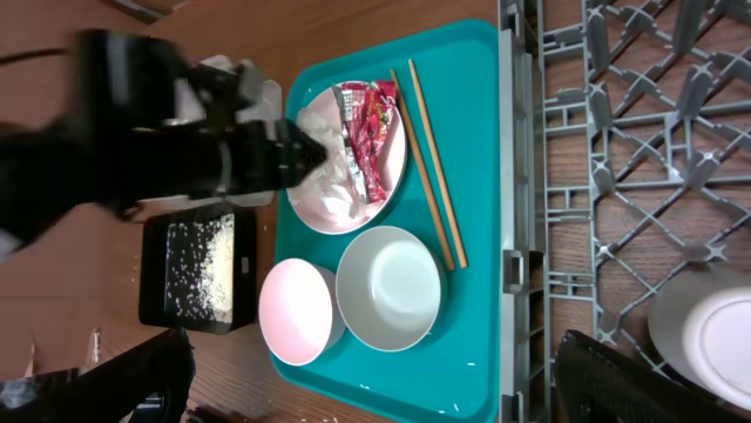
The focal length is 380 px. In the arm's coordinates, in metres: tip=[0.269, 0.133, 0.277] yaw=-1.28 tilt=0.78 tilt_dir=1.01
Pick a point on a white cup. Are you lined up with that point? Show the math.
White cup: pixel (704, 335)
Spot straight below the gripper: (549, 287)
Gap right in the image ≈ 0.084 m
Gap up in the image ≈ -0.013 m
Image right, in the arm's axes = (cos(yaw), sin(yaw)) = (cos(-1.28), sin(-1.28)) = (0.287, -0.958)
Image up, in the arm's axes = (-sin(yaw), cos(yaw)) = (0.958, 0.287)
Move = gap right · image right + gap up · image up = 0.084 · (0.287, -0.958) + (-0.013) · (0.958, 0.287) = (0.012, -0.084) m
New position = tip + move = (0.269, 0.133) + (0.012, -0.084) = (0.281, 0.049) m
Distance to move = √(0.012² + (-0.084)²) = 0.085 m
Lined up (within 0.02 m)? 0.085 ≥ 0.02, so no
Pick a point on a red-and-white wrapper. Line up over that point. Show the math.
Red-and-white wrapper: pixel (365, 123)
Spot straight below the gripper: (549, 287)
Gap right in the image ≈ -0.172 m
Gap up in the image ≈ 0.169 m
Image right, in the arm's axes = (cos(yaw), sin(yaw)) = (cos(-1.28), sin(-1.28)) = (0.287, -0.958)
Image up, in the arm's axes = (-sin(yaw), cos(yaw)) = (0.958, 0.287)
Move = gap right · image right + gap up · image up = -0.172 · (0.287, -0.958) + 0.169 · (0.958, 0.287) = (0.113, 0.213) m
New position = tip + move = (0.269, 0.133) + (0.113, 0.213) = (0.382, 0.346) m
Distance to move = √(0.113² + 0.213²) = 0.241 m
Lined up already (within 0.02 m)? 0.241 ≥ 0.02, so no
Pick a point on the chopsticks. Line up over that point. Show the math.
Chopsticks: pixel (438, 169)
Spot straight below the gripper: (549, 287)
Gap right in the image ≈ -0.103 m
Gap up in the image ≈ 0.116 m
Image right, in the arm's axes = (cos(yaw), sin(yaw)) = (cos(-1.28), sin(-1.28)) = (0.287, -0.958)
Image up, in the arm's axes = (-sin(yaw), cos(yaw)) = (0.958, 0.287)
Move = gap right · image right + gap up · image up = -0.103 · (0.287, -0.958) + 0.116 · (0.958, 0.287) = (0.082, 0.132) m
New position = tip + move = (0.269, 0.133) + (0.082, 0.132) = (0.351, 0.265) m
Distance to move = √(0.082² + 0.132²) = 0.155 m
Lined up already (within 0.02 m)? 0.155 ≥ 0.02, so no
